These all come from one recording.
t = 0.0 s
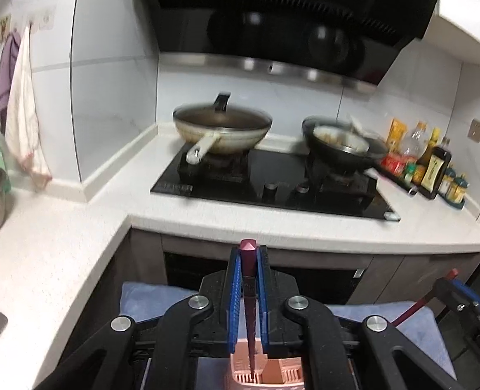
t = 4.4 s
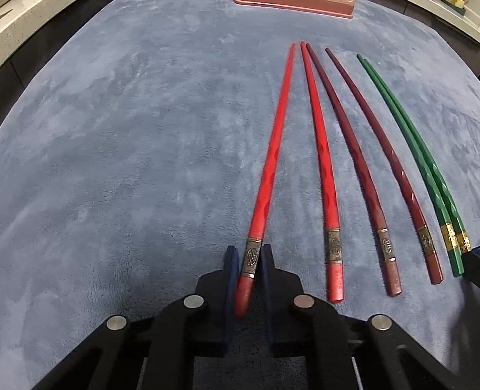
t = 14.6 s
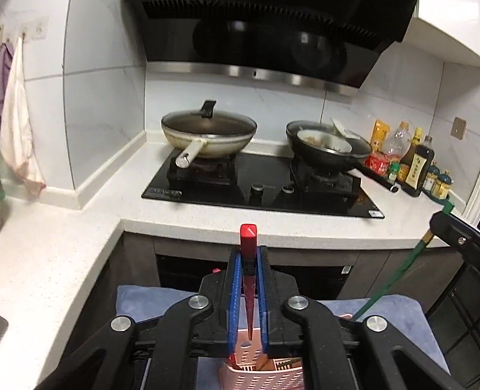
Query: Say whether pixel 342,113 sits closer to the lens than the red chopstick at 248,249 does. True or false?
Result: false
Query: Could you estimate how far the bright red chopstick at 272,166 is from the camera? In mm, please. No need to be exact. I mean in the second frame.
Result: 152 mm
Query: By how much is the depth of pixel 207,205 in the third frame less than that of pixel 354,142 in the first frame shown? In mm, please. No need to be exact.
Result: 158 mm
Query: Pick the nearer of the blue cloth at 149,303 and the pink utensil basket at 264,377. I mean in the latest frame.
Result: the pink utensil basket
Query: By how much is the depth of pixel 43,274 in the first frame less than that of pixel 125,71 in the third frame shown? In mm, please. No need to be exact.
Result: 383 mm
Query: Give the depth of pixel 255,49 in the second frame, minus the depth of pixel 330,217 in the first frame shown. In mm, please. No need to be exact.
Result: -463 mm
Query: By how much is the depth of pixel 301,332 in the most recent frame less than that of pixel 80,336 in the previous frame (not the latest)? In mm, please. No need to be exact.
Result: 29 mm
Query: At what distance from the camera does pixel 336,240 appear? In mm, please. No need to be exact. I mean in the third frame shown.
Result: 638 mm
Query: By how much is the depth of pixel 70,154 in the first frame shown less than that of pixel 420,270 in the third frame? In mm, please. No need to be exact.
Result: 219 mm
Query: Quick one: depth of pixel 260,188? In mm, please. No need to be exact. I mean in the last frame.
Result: 740 mm
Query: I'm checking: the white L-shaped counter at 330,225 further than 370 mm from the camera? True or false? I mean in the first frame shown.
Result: true
